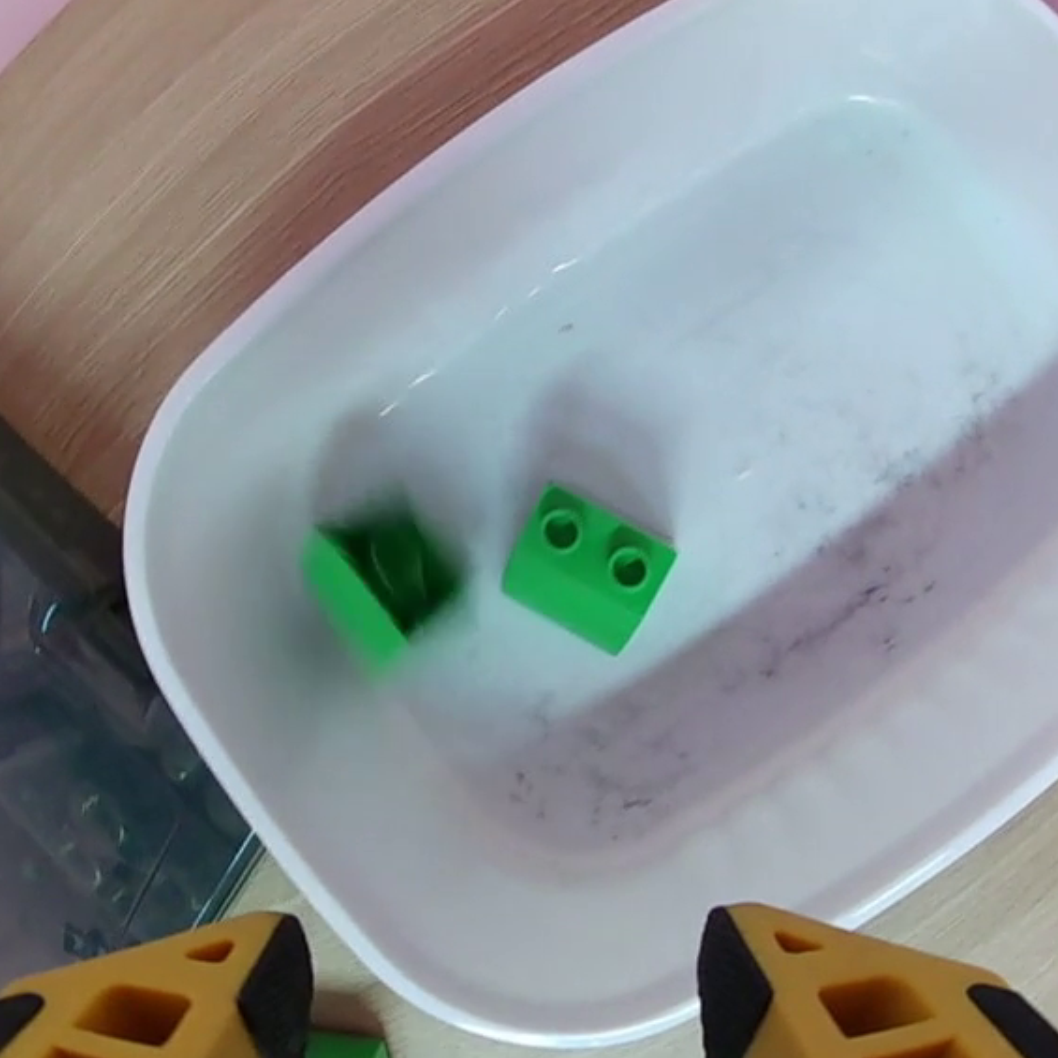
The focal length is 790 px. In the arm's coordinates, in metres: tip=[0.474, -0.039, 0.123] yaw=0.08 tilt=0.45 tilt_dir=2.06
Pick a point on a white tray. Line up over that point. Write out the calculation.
White tray: pixel (882, 214)
Spot straight below the gripper: (586, 725)
Error right in the picture ≈ 0.082 m
Error up in the picture ≈ 0.132 m
Picture right, in the arm's axes = (cos(yaw), sin(yaw)) = (cos(0.08), sin(0.08)) = (0.997, 0.080)
Picture up, in the arm's axes = (-sin(yaw), cos(yaw)) = (-0.080, 0.997)
Move = error right * picture right + error up * picture up = 0.082 * (0.997, 0.080) + 0.132 * (-0.080, 0.997) = (0.071, 0.138) m
Goal = tip + move = (0.474, -0.039) + (0.071, 0.138) = (0.545, 0.099) m
Distance to move = sqrt(0.071^2 + 0.138^2) = 0.155 m
Lined up already (within 0.02 m)? 0.155 >= 0.02, so no
